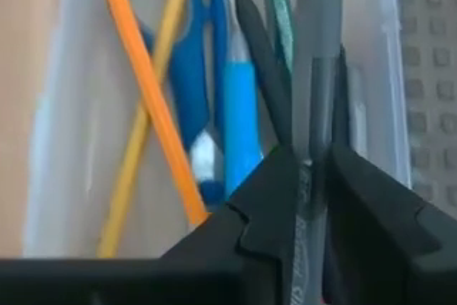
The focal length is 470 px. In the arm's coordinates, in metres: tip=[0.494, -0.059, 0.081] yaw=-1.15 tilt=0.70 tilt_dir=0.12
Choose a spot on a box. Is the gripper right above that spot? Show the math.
Box: at (80, 39)
Where the gripper would land: (238, 191)
Error right in the picture ≈ -0.069 m
Error up in the picture ≈ 0.062 m
Picture right, in the arm's axes = (cos(yaw), sin(yaw)) = (cos(-1.15), sin(-1.15)) = (0.408, -0.913)
Picture up, in the arm's axes = (-sin(yaw), cos(yaw)) = (0.913, 0.408)
Move = error right × picture right + error up × picture up = -0.069 × (0.408, -0.913) + 0.062 × (0.913, 0.408) = (0.028, 0.088) m
New position = tip + move = (0.494, -0.059) + (0.028, 0.088) = (0.522, 0.029) m
Length of the move = √(0.028² + 0.088²) = 0.092 m
Lined up (within 0.02 m)? 0.092 ≥ 0.02, so no
